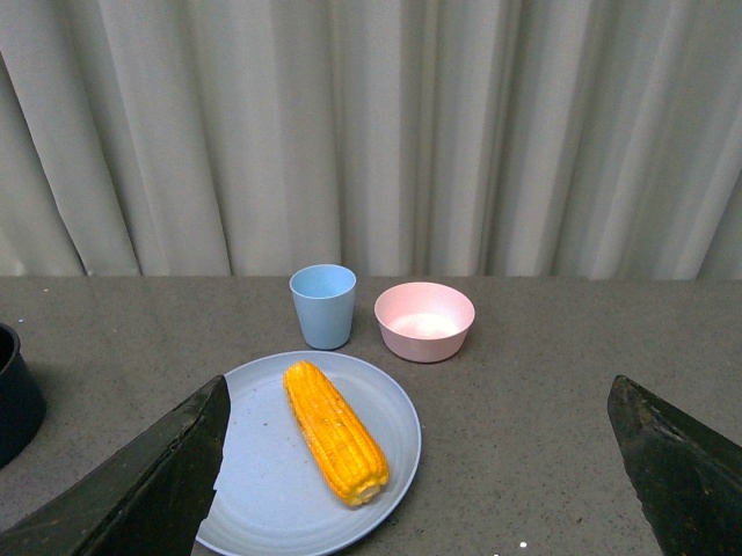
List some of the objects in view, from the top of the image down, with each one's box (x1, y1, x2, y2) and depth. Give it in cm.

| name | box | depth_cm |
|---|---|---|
| gray curtain | [0, 0, 742, 279] | 64.5 |
| blue cup | [290, 264, 356, 350] | 57.9 |
| pink bowl | [374, 281, 475, 363] | 60.4 |
| black cup | [0, 323, 46, 468] | 43.6 |
| light blue plate | [197, 351, 422, 556] | 38.4 |
| yellow corn cob | [283, 361, 390, 506] | 36.4 |

